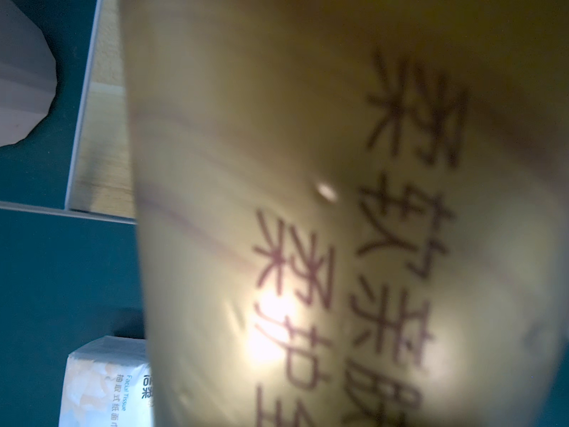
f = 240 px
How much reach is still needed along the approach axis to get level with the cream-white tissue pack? 7.6 cm
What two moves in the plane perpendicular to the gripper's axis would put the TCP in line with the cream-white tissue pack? 19.9 cm left; 14.1 cm down
